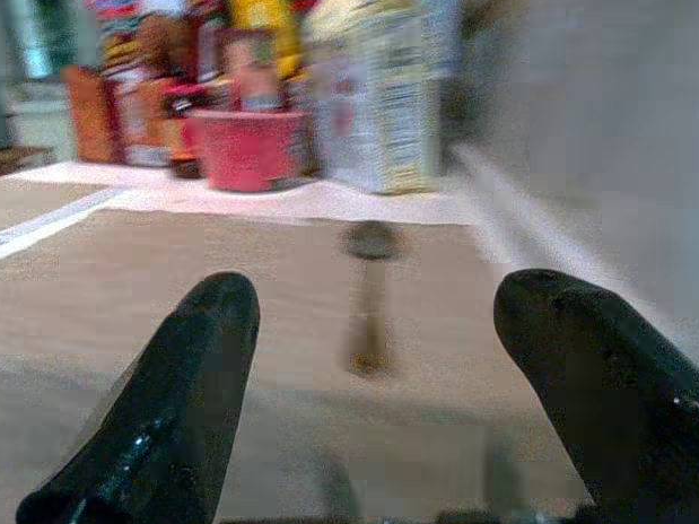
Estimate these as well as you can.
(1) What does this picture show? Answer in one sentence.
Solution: Two black gripper fingers reach toward a blurry spoon on a light brown surface, with a pink container and a cluster of colourful packages in the background.
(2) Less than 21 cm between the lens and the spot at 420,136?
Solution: no
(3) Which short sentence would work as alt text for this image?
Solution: A gripper approaches a spoon on a brown surface in front of blurry packages.
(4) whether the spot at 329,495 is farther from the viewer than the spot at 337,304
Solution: no
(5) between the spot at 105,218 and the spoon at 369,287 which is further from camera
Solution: I think the spot at 105,218.
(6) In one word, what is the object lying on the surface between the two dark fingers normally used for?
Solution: Eating
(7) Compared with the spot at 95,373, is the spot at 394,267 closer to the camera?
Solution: no
